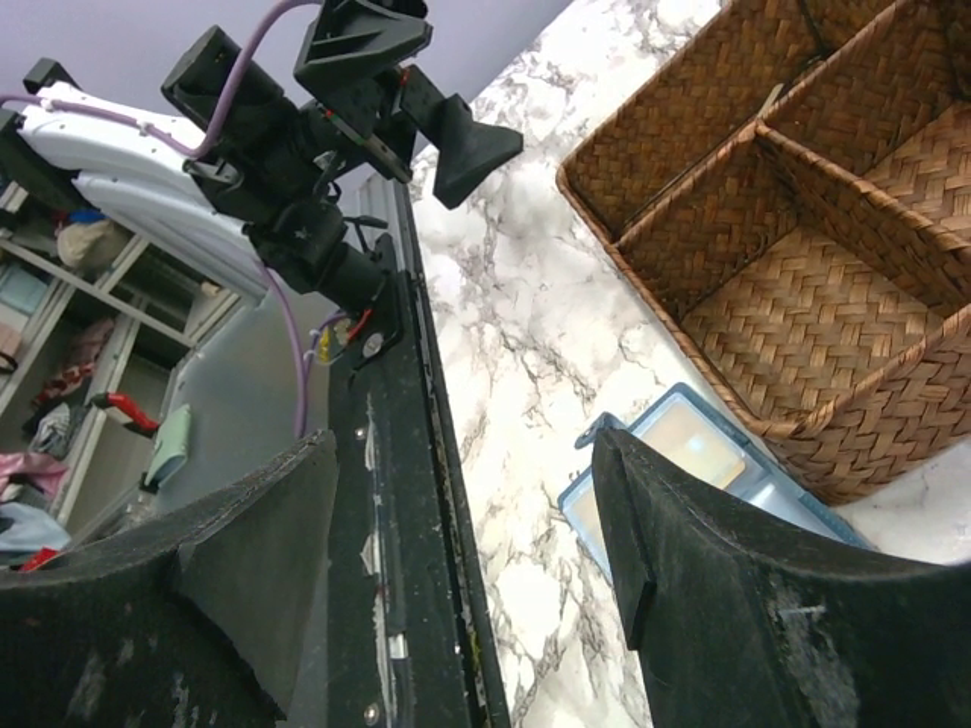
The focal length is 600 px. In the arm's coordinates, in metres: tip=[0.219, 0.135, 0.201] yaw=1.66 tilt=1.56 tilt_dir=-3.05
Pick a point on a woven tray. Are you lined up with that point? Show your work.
Woven tray: at (804, 264)
Where the gripper would land if lowered vertically: (747, 623)
Offset right in the image ≈ 0.086 m
Offset up in the image ≈ 0.174 m
Image right, in the arm's axes = (cos(yaw), sin(yaw)) = (cos(1.66), sin(1.66)) = (-0.089, 0.996)
Image up, in the arm's axes = (-sin(yaw), cos(yaw)) = (-0.996, -0.089)
Move = offset right · image right + offset up · image up = 0.086 · (-0.089, 0.996) + 0.174 · (-0.996, -0.089) = (-0.181, 0.070) m
Target = tip + move = (0.219, 0.135) + (-0.181, 0.070) = (0.038, 0.205) m
Distance to move = √((-0.181)² + 0.070²) = 0.194 m
Lined up (within 0.02 m)? 0.194 ≥ 0.02, so no
